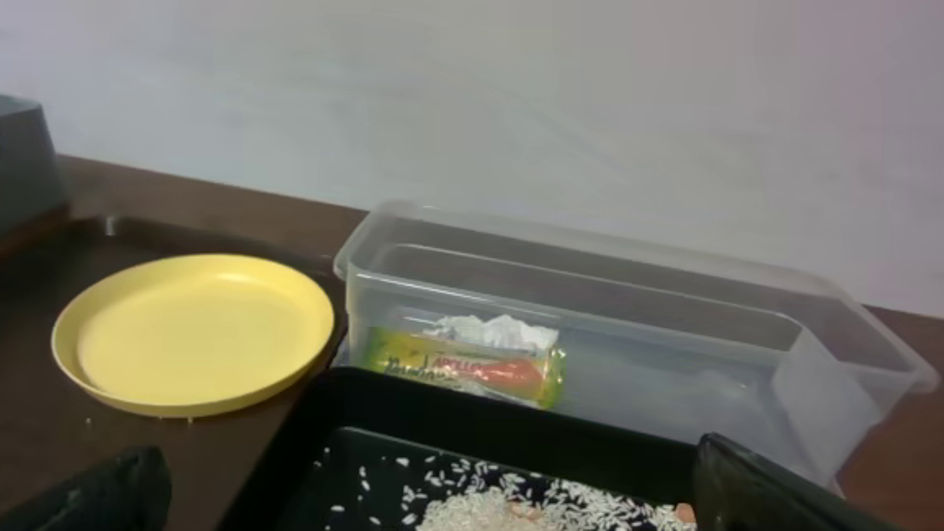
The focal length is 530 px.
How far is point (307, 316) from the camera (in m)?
0.408
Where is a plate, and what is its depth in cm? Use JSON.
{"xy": [196, 332], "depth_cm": 38.9}
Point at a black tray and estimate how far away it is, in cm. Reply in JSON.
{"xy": [369, 415], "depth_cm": 32.2}
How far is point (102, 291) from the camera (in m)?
0.396
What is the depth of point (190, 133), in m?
0.639
